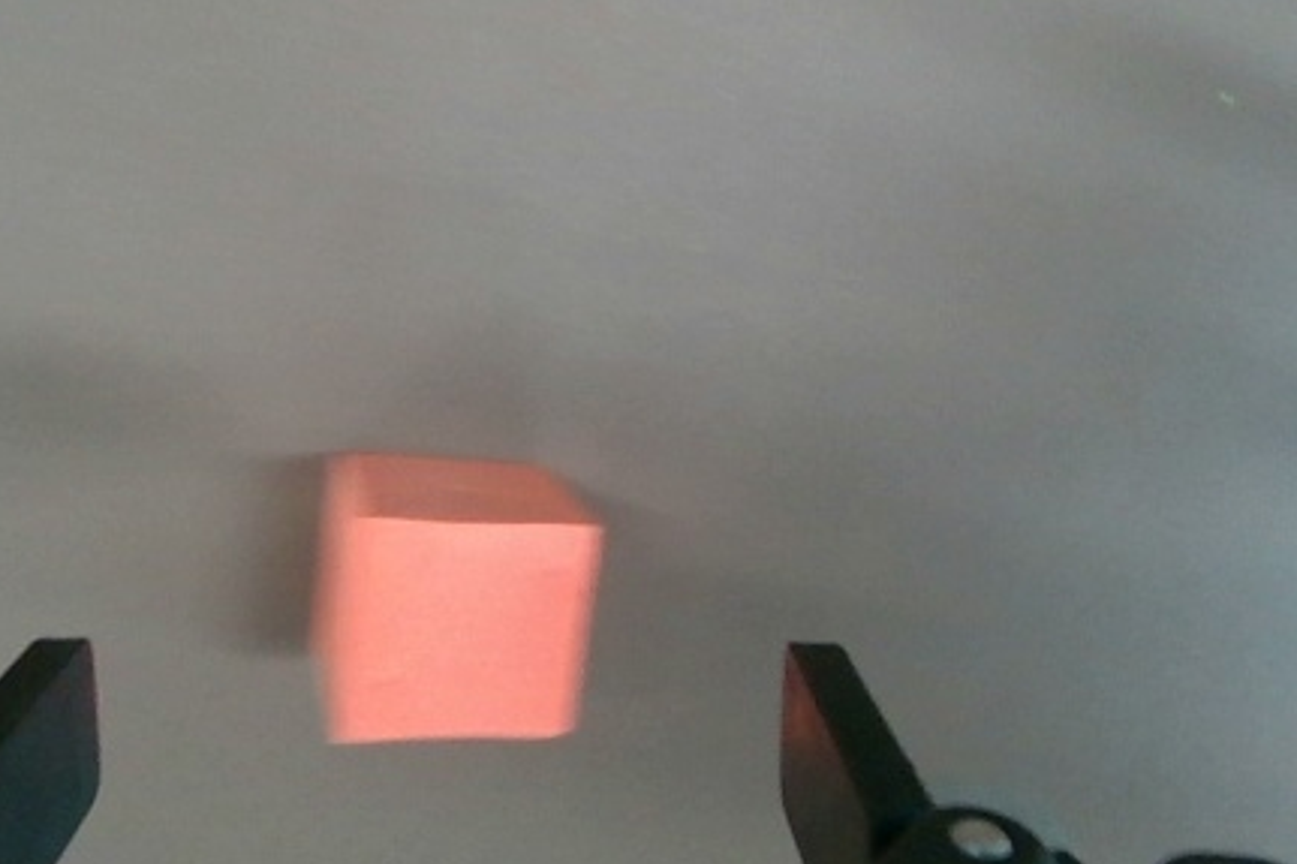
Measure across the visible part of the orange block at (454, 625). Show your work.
Real size ≈ 7.7 cm
Endpoints: (447, 737), (466, 461)
Size in pixels = sqrt((466 - 447)^2 + (737 - 461)^2) = 277 px
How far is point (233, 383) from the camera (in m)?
0.334
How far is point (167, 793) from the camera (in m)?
0.344
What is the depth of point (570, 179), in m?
0.349
